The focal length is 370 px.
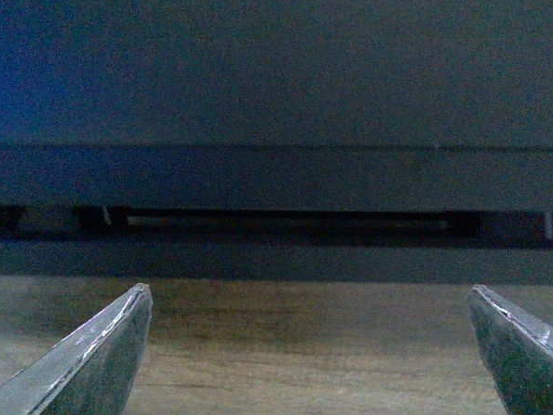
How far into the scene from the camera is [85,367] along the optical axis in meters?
0.070

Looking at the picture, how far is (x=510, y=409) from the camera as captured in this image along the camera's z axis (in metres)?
0.084

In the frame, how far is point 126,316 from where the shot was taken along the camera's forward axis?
0.085 metres

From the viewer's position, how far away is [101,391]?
0.076 meters

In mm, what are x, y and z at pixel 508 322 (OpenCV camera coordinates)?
(54, 27, 84)

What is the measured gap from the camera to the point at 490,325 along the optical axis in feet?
0.297

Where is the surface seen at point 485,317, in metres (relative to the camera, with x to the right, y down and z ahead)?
(0.054, 0.028, 0.093)

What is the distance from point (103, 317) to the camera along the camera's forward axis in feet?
0.269

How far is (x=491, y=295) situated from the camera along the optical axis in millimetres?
93

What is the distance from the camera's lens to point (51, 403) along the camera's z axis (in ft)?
0.202

